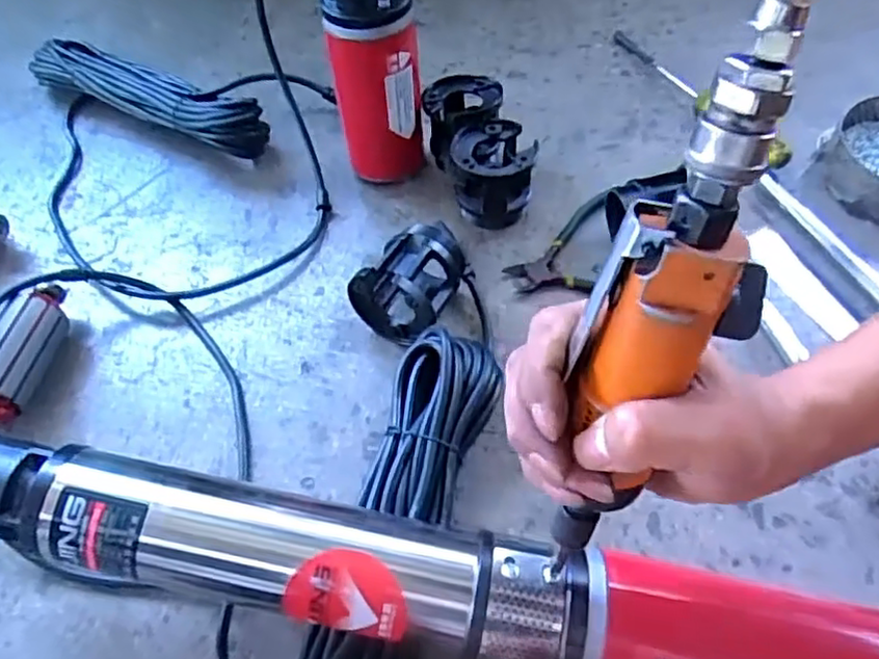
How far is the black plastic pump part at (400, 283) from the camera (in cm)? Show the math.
Edges: (364, 322), (454, 236)
Real span ≈ 10.1 cm
Span in pixels = √((454 - 364)² + (322 - 236)²) = 124 px
Focal length ≈ 680 px
Depth = focal length · real span / span in pixels = 680 · 10.1 / 124 = 55.4 cm
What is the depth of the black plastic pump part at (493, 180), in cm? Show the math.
Edges: (493, 118), (493, 229)
Real span ≈ 9.9 cm
Span in pixels = 229 - 118 = 111 px
Depth = focal length · real span / span in pixels = 680 · 9.9 / 111 = 60.6 cm
